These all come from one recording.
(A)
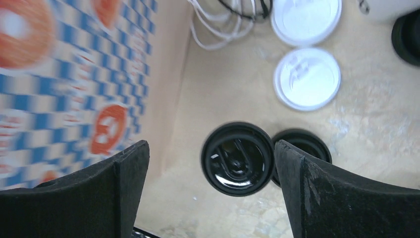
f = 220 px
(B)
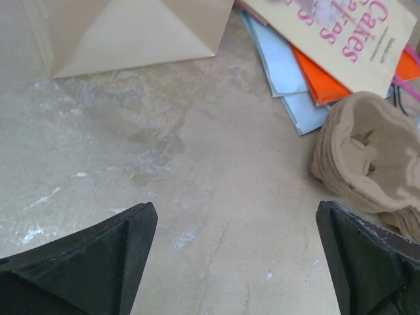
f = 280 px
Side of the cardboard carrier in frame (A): left.
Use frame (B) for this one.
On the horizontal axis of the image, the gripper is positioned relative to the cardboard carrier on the left.
